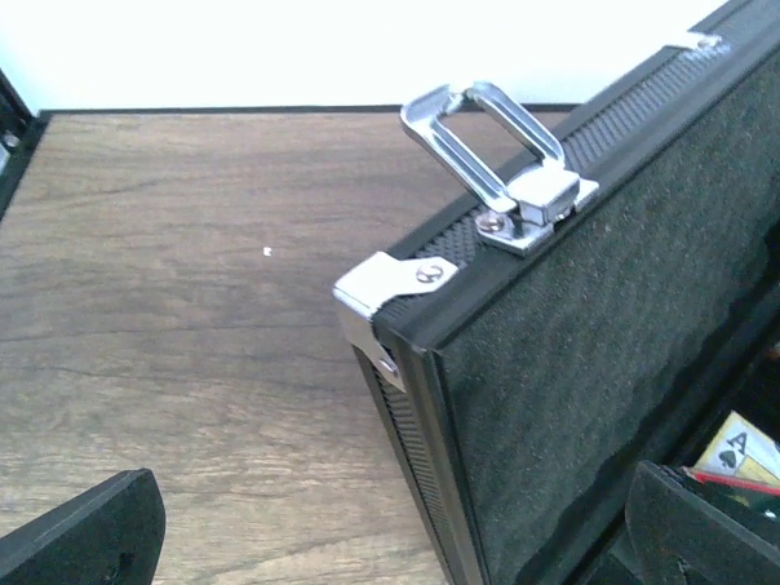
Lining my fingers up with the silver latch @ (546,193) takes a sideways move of 3.0 cm to the right.
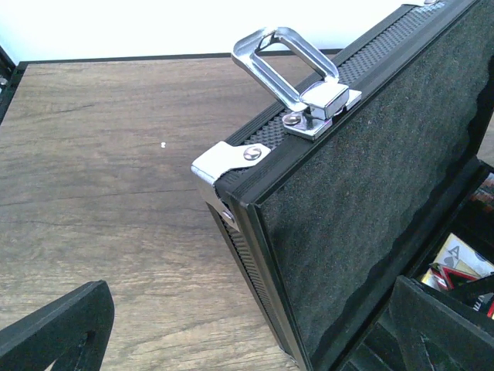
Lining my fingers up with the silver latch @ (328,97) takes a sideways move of 2.3 cm to the right.
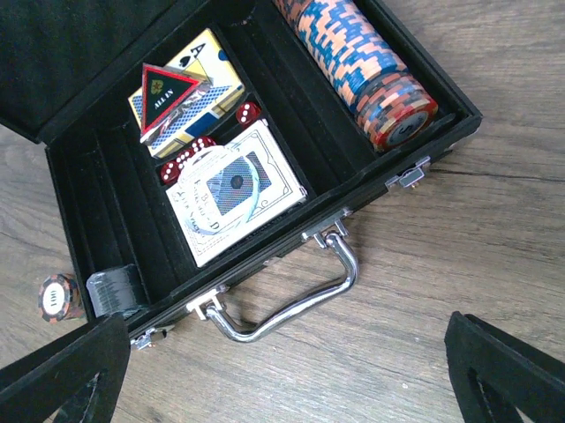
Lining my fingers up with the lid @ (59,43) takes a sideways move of 17.6 cm to the left.
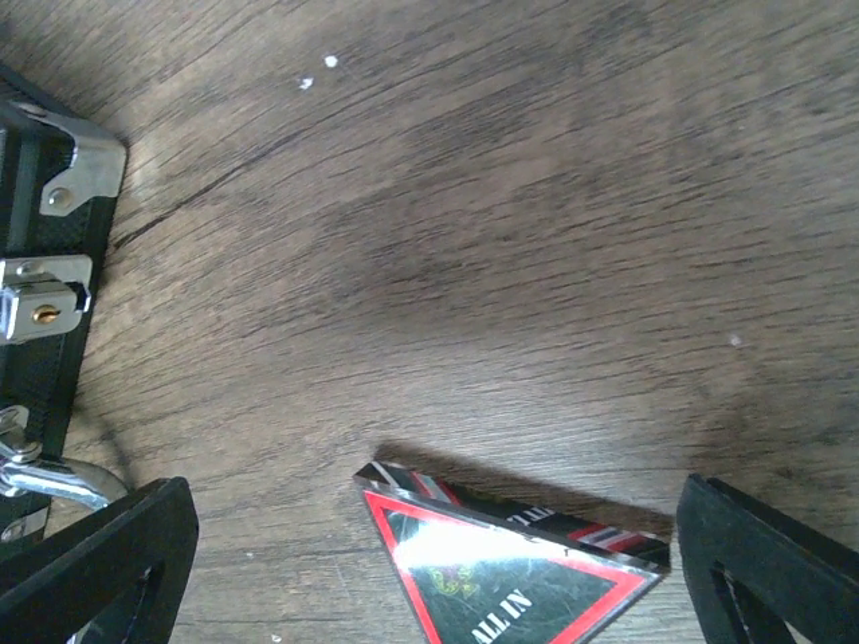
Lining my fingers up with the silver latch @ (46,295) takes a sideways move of 10.4 cm to the left.
